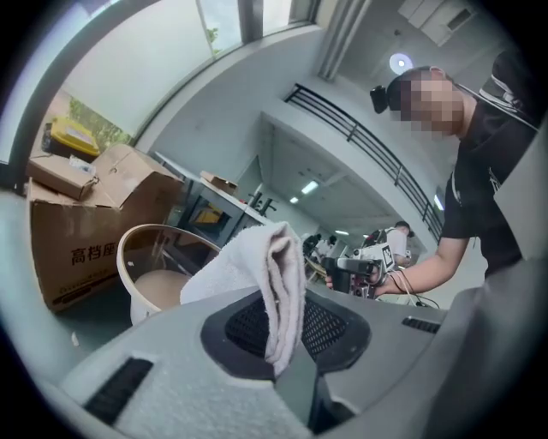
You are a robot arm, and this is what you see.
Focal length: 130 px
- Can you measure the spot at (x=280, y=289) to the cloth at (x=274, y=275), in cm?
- 1.0 centimeters
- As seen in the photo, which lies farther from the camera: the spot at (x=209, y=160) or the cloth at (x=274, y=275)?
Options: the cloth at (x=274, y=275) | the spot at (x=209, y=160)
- the spot at (x=209, y=160)
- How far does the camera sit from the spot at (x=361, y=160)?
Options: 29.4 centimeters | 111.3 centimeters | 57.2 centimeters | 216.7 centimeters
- 216.7 centimeters
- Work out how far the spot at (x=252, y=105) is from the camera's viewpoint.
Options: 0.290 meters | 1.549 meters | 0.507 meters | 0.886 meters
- 1.549 meters
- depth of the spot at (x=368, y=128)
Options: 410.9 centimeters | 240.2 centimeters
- 240.2 centimeters
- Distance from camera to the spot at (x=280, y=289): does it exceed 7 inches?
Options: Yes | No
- No
